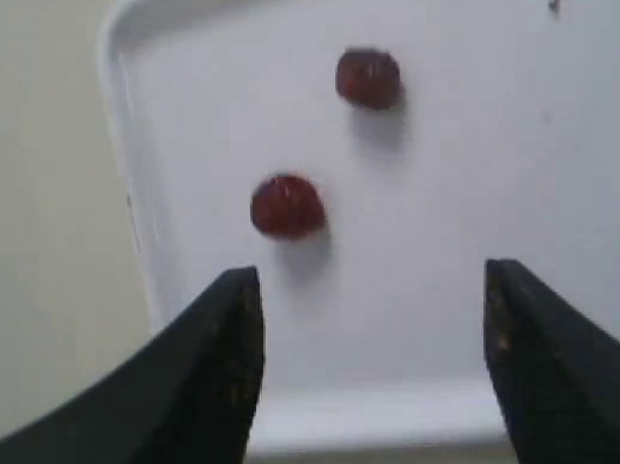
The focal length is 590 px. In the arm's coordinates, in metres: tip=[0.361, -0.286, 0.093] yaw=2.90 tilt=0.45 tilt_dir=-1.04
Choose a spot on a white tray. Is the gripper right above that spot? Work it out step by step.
White tray: at (572, 144)
Spot straight below the gripper: (458, 221)
Offset right in the picture ≈ 0.041 m
Offset up in the picture ≈ 0.030 m
Picture right, in the arm's axes = (cos(yaw), sin(yaw)) = (cos(2.90), sin(2.90)) = (-0.971, 0.239)
Picture up, in the arm's axes = (-sin(yaw), cos(yaw)) = (-0.239, -0.971)
Move = offset right × picture right + offset up × picture up = 0.041 × (-0.971, 0.239) + 0.030 × (-0.239, -0.971) = (-0.047, -0.019) m
Goal = tip + move = (0.361, -0.286) + (-0.047, -0.019) = (0.314, -0.305) m
Length of the move = √((-0.047)² + (-0.019)²) = 0.051 m
Lined up (within 0.02 m)? 0.051 ≥ 0.02, so no
